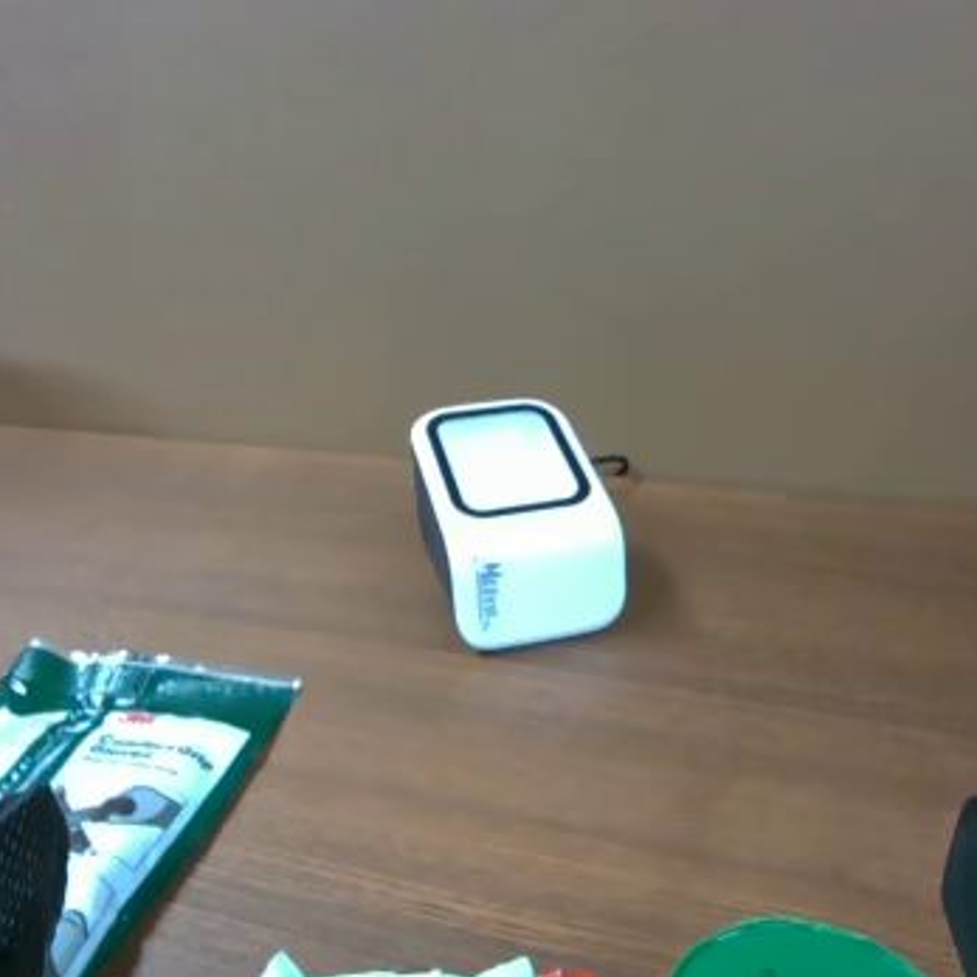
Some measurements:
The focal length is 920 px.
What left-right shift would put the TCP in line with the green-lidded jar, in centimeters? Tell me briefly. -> Approximately 5.9 centimetres to the right.
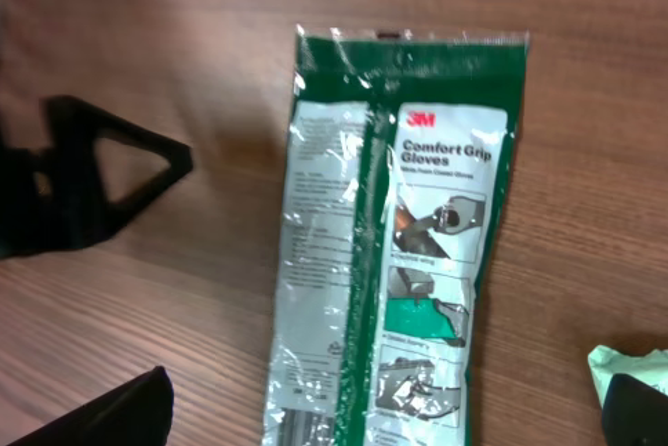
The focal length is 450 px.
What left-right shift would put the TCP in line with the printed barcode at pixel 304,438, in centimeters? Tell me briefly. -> Approximately 5.3 centimetres to the left.
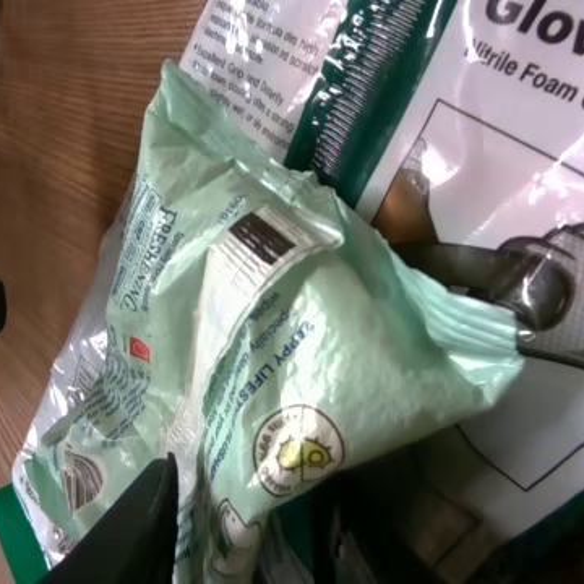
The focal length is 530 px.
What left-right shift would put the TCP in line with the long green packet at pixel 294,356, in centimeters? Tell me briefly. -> Approximately 0.7 centimetres to the right.
